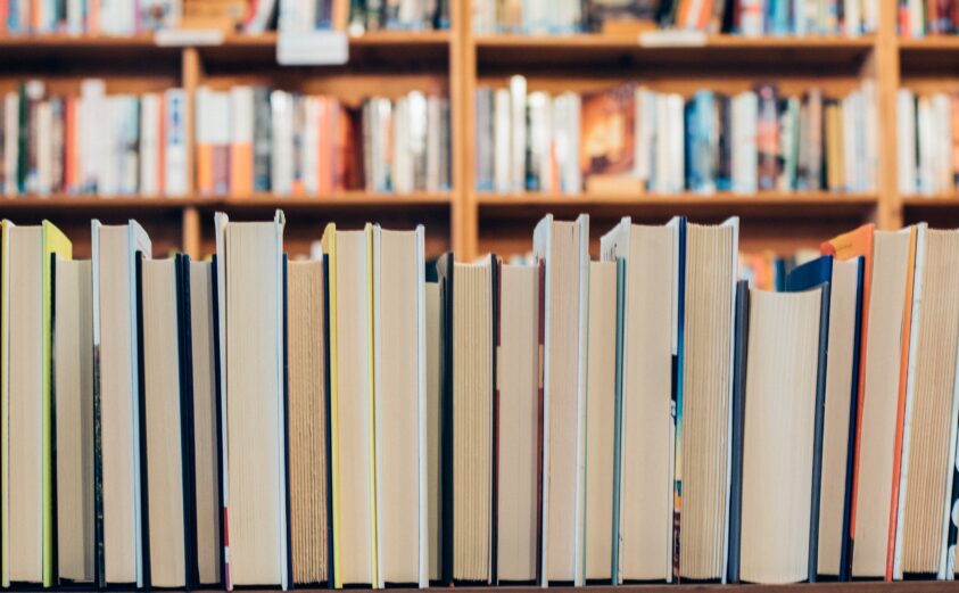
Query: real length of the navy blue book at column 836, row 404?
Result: about 20.7 cm
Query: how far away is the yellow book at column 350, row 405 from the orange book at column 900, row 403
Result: about 35.8 cm
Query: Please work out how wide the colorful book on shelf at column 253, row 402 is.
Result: about 3.9 cm
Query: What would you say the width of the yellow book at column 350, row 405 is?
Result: about 2.6 cm
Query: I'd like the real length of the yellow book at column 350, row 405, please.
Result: about 22.7 cm
